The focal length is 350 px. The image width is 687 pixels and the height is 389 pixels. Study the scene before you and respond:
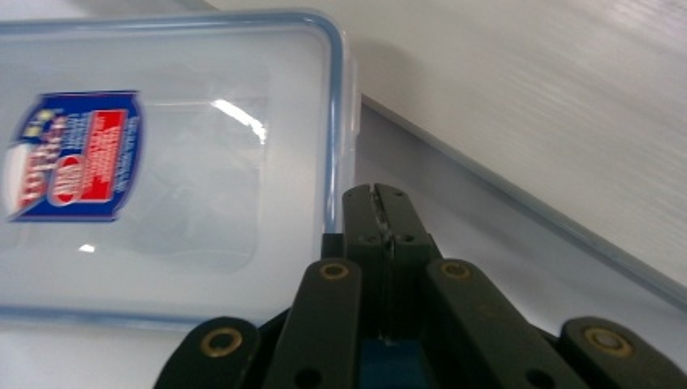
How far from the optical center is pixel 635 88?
168 mm

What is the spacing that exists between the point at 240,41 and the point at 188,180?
0.180 ft

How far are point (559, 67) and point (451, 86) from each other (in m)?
0.054

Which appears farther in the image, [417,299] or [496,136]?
[496,136]

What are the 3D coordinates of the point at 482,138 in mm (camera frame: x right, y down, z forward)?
(68, -27, 171)

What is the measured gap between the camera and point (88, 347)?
0.182 metres

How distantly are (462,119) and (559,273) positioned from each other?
88 mm

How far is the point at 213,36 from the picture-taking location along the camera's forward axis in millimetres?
133

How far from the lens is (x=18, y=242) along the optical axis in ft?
0.403

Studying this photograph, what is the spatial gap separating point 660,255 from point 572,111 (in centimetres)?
7.4

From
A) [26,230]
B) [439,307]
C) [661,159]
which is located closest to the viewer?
[439,307]

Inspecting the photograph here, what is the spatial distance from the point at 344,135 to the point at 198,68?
0.222ft

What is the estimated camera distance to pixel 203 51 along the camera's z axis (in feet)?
0.431

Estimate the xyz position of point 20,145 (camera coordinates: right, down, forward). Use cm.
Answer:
(-12.0, -1.8, 13.0)

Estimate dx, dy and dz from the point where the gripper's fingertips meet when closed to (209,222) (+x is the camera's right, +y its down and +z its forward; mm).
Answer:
(-54, 3, 7)

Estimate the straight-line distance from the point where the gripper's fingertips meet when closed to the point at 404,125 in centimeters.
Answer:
8.6

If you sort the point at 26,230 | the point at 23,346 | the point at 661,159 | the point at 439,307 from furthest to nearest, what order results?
the point at 23,346 → the point at 661,159 → the point at 26,230 → the point at 439,307

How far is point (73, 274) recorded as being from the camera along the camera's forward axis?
0.120 m

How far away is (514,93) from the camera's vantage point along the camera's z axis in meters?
0.174

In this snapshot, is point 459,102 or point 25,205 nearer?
point 25,205

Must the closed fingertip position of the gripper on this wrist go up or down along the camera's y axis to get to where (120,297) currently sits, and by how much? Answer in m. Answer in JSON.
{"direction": "down", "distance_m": 0.029}

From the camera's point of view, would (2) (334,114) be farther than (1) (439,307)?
Yes

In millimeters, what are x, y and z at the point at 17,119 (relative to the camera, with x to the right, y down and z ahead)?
(-124, -28, 133)

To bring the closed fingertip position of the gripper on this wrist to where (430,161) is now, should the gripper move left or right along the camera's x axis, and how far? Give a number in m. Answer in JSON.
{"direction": "right", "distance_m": 0.037}

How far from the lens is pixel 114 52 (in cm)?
13.5

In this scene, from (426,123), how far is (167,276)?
132 millimetres

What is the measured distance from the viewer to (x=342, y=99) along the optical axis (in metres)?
0.104
